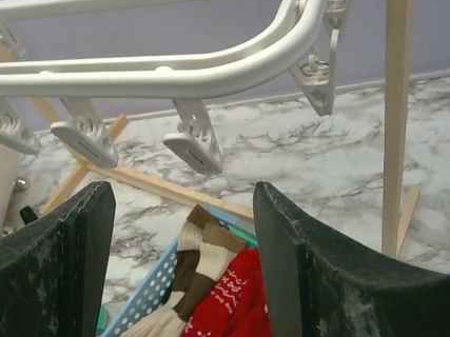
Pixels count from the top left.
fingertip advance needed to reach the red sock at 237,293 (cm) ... 11
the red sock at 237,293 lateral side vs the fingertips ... right
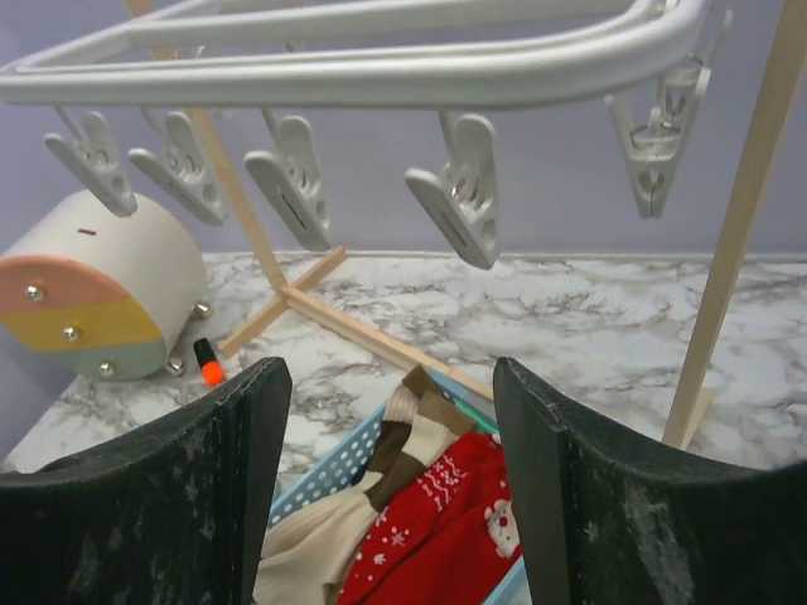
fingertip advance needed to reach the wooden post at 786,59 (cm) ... 12
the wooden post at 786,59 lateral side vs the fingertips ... right
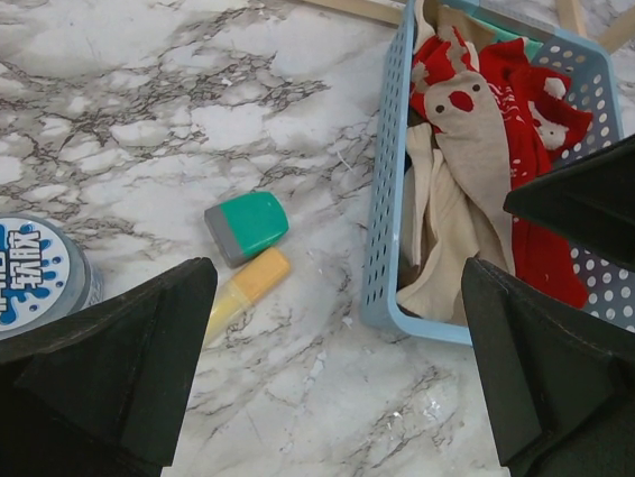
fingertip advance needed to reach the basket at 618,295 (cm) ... 9
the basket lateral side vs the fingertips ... right
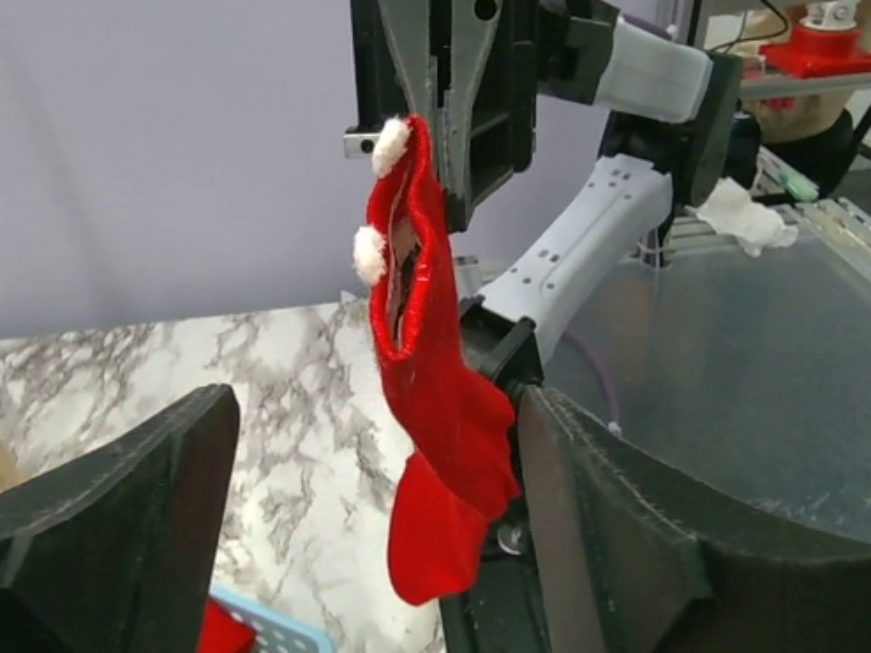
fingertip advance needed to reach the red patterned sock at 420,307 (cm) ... 2
